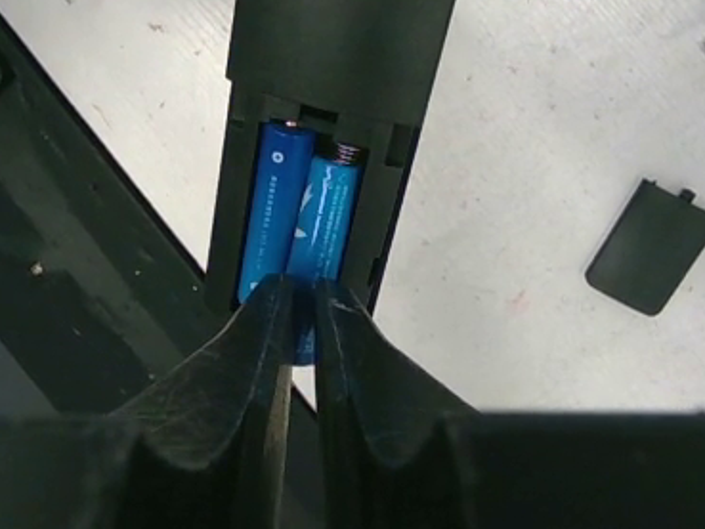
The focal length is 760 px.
how far till the fingertips are even with the blue battery located at [287, 148]
Report lengths in mm.
=> Approx. 17 mm.
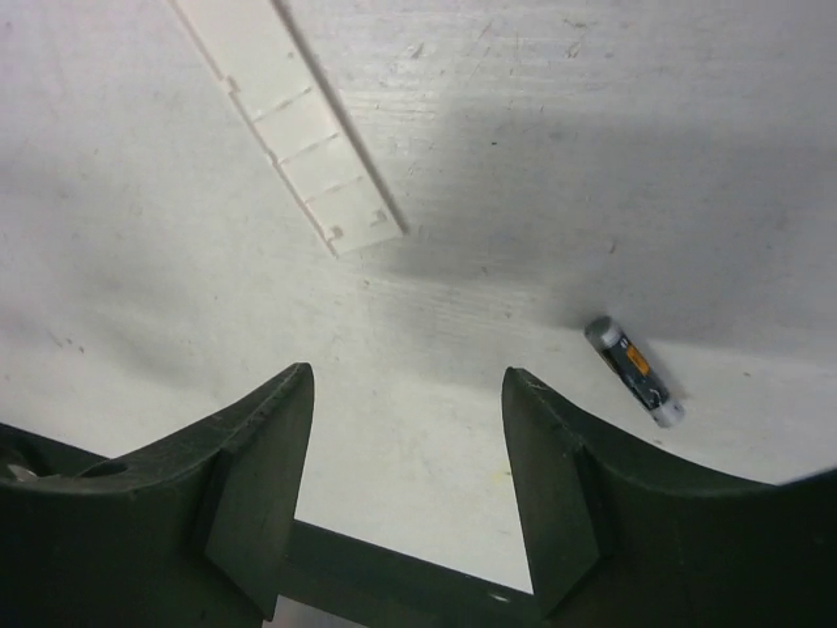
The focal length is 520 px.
how far till the fingertips are even with the long white strip located at [245, 39]
Report lengths in mm.
=> Approx. 62 mm.
